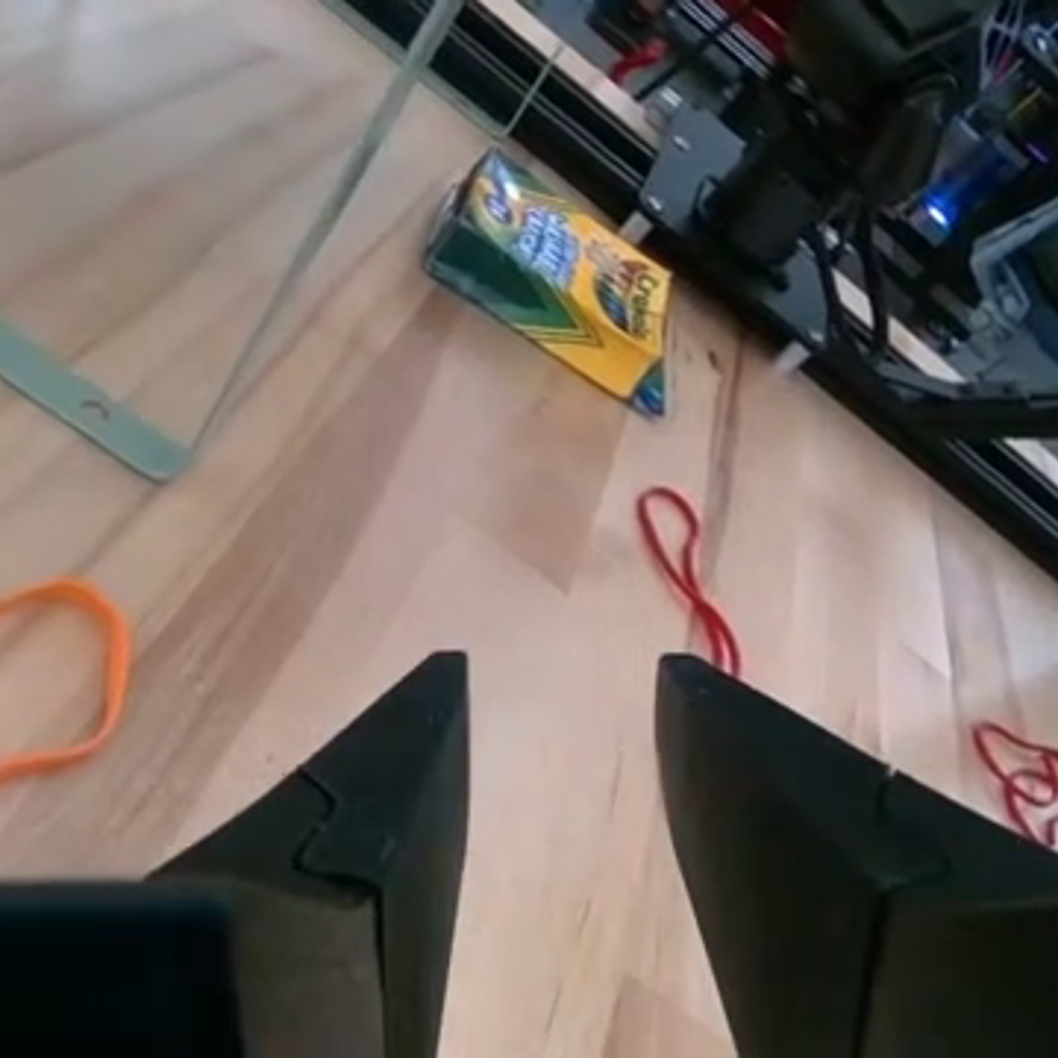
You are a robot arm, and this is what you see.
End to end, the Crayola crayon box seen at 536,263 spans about ten centimetres.
